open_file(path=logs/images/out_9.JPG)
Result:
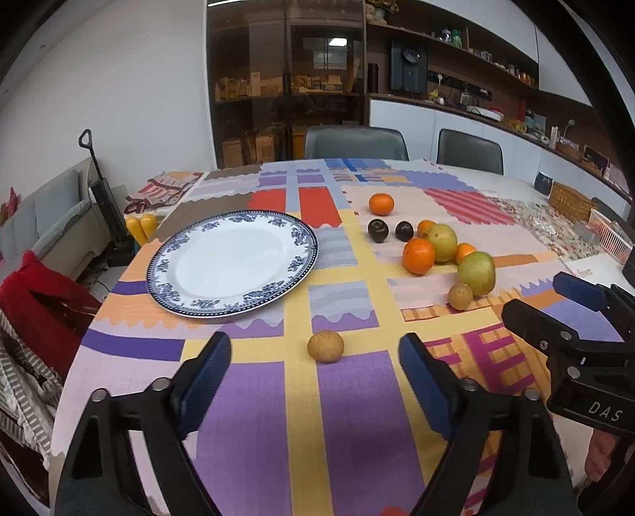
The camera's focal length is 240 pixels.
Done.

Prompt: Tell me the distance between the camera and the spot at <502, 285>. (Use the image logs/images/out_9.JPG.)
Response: From the lens, the spot at <502, 285> is about 9.6 inches away.

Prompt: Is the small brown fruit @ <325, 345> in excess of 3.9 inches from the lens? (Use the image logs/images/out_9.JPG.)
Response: yes

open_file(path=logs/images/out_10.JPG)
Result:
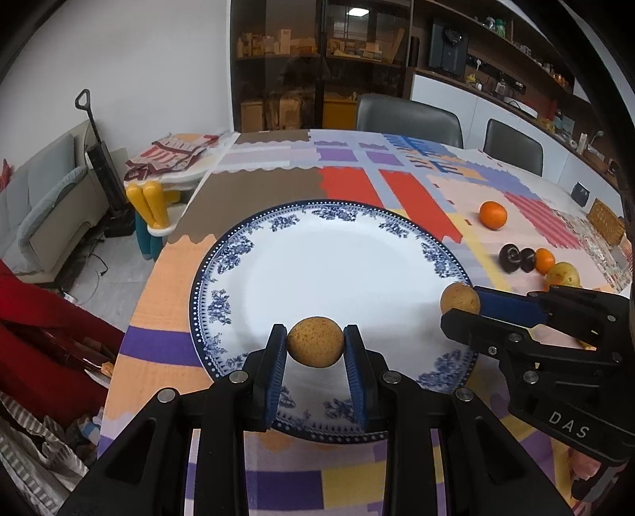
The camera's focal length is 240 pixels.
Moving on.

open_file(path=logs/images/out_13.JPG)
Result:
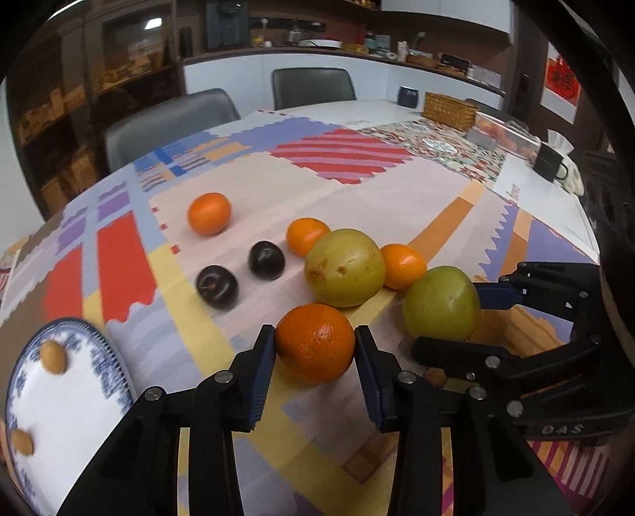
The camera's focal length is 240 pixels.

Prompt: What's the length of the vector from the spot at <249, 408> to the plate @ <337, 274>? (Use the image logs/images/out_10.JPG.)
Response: The 3D distance between the spot at <249, 408> and the plate @ <337, 274> comes to 5.3 inches.

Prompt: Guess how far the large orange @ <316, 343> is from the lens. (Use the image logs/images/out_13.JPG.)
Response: The distance from the camera to the large orange @ <316, 343> is 4.0 inches.

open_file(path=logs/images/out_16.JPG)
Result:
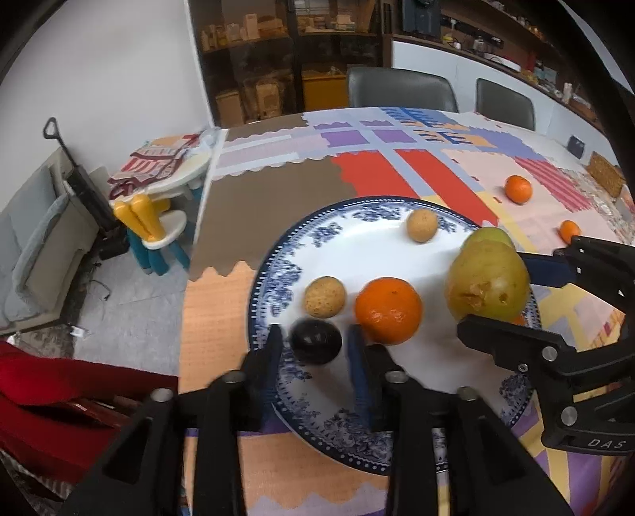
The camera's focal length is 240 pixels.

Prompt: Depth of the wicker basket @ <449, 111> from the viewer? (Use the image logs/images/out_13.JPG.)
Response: The z-distance from the camera to the wicker basket @ <449, 111> is 21.9 inches.

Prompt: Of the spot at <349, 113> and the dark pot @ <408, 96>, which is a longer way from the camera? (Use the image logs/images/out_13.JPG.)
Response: Depth comparison of the spot at <349, 113> and the dark pot @ <408, 96>: the farther is the dark pot @ <408, 96>.

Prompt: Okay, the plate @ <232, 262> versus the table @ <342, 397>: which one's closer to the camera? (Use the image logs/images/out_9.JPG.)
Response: Out of the plate @ <232, 262> and the table @ <342, 397>, closest to the camera is the table.

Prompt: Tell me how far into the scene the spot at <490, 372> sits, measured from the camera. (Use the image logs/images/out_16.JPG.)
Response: Along the camera's viewing axis, the spot at <490, 372> is 4.6 inches out.

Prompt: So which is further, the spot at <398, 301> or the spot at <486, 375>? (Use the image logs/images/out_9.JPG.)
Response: Ranking the spot at <398, 301> and the spot at <486, 375> by depth, the farther comes out as the spot at <398, 301>.

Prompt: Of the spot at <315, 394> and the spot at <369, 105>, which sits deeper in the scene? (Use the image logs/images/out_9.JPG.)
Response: Given the spot at <315, 394> and the spot at <369, 105>, the farther one from the lens is the spot at <369, 105>.

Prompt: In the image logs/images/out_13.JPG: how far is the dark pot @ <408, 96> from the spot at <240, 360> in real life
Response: Going straight from the spot at <240, 360> to the dark pot @ <408, 96> covers 40.2 inches.

